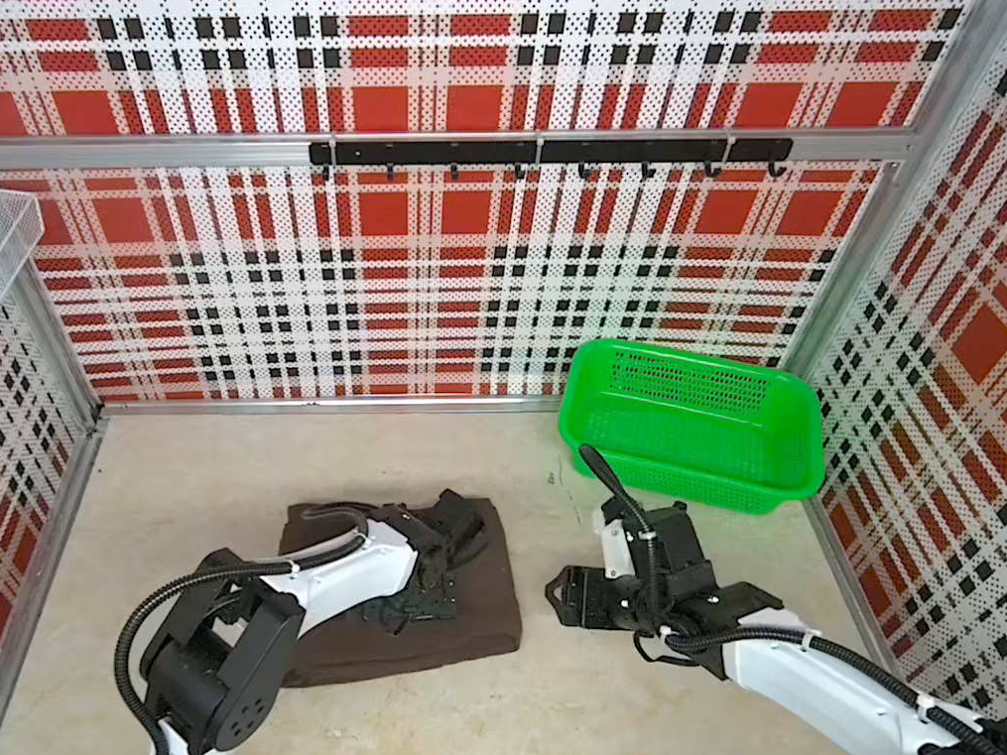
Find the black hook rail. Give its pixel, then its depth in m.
(452, 153), 0.908 m
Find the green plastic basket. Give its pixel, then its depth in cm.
(725, 431), 119.5 cm
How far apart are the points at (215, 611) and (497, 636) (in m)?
0.440
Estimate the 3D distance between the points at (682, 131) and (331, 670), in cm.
81.5
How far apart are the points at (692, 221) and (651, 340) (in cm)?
22.6
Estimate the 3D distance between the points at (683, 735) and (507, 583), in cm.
28.0
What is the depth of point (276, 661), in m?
0.543
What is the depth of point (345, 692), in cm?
91.6
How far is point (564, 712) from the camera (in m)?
0.901
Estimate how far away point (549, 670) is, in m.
0.930
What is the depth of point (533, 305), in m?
1.166
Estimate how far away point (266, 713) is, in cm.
57.6
